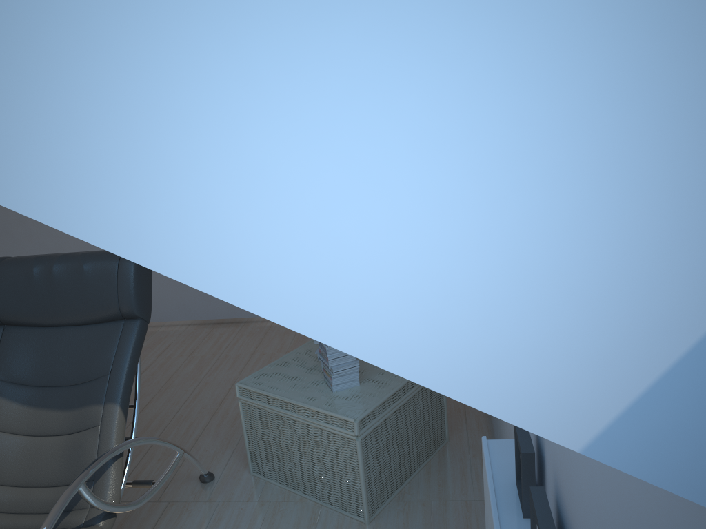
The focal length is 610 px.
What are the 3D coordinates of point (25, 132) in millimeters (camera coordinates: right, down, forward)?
(-213, -86, 397)

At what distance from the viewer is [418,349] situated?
16.0 inches

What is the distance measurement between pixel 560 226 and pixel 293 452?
8.67ft

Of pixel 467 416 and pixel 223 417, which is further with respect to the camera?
pixel 223 417

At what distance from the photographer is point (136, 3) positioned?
36 cm

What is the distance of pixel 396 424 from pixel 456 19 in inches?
101

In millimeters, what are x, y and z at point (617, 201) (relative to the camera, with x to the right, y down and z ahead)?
(157, -37, 363)

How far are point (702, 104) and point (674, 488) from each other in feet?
0.83

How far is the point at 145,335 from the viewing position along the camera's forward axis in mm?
2575

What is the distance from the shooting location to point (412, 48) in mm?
352

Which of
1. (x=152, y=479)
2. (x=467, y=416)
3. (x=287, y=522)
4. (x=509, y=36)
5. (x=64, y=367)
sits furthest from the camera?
(x=467, y=416)

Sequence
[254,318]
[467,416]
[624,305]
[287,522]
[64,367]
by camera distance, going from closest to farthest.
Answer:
[624,305] → [64,367] → [287,522] → [467,416] → [254,318]

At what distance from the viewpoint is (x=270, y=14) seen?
1.17 ft

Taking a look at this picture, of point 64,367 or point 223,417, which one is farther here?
point 223,417

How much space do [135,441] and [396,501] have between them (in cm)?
118

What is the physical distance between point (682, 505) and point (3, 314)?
8.92 ft

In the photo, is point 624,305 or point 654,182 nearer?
point 654,182

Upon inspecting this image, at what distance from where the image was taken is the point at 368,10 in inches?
13.7

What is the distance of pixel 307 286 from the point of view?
40cm

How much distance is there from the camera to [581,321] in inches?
15.2

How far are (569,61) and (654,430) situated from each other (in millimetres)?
244

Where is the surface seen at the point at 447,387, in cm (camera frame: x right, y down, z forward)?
(6, 8, 41)

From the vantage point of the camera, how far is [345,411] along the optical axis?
8.49 ft
